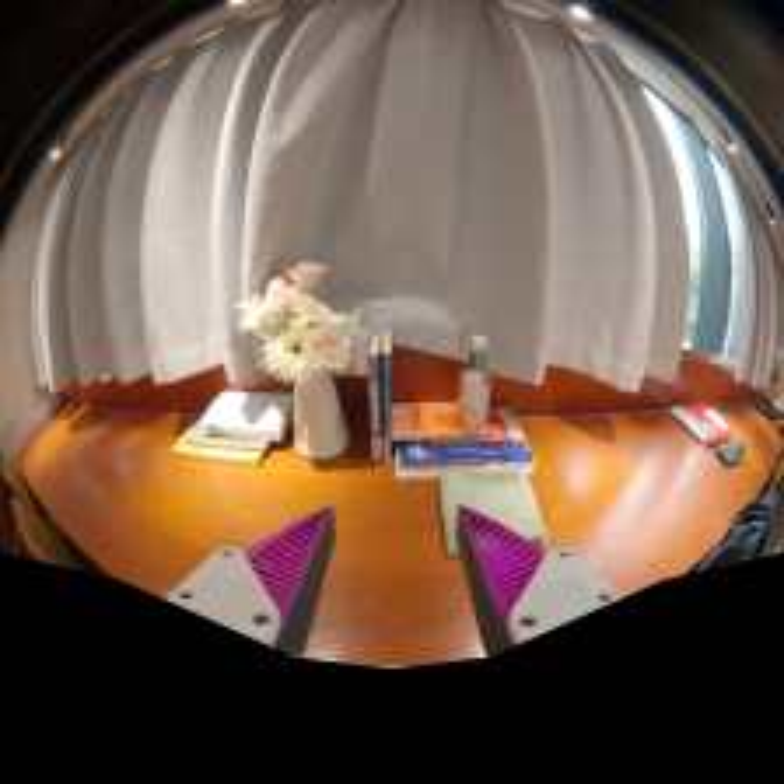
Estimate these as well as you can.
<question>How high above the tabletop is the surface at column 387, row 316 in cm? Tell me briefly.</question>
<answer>Its height is 26.7cm.</answer>
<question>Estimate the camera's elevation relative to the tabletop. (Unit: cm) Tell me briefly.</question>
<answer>It's 42.4cm up.</answer>
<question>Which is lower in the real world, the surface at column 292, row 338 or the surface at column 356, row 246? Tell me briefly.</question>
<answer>The surface at column 292, row 338 is lower.</answer>
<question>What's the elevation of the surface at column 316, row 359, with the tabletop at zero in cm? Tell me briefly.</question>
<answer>It's 24.9cm up.</answer>
